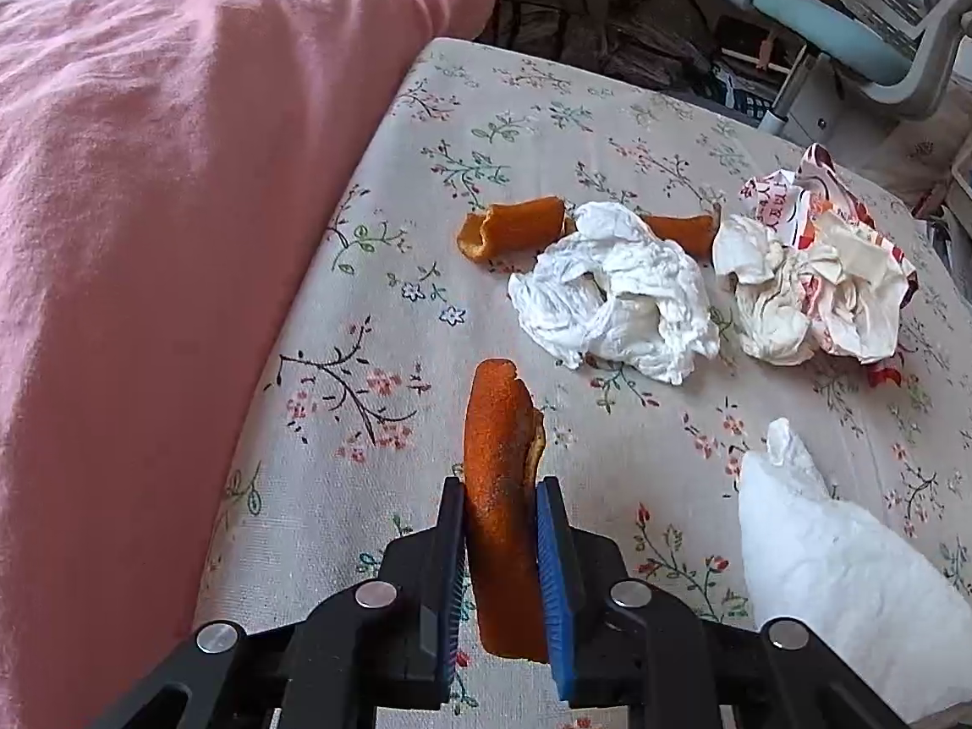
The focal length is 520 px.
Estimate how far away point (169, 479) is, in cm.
12.1
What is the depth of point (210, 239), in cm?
15.8
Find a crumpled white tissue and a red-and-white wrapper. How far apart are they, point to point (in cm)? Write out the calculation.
Crumpled white tissue: pixel (617, 296), depth ≈ 19.6 cm
Red-and-white wrapper: pixel (820, 271), depth ≈ 19.9 cm
Gap across the image ≈ 10.1 cm
Depth gap = 19.9 − 19.6 = 0.3 cm
Total distance = √(gap across the image² + depth gap²) = √(10.1² + 0.3²) = 10.1 cm
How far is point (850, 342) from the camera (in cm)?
18.7
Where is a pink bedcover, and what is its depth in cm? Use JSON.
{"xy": [75, 237], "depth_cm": 11.6}
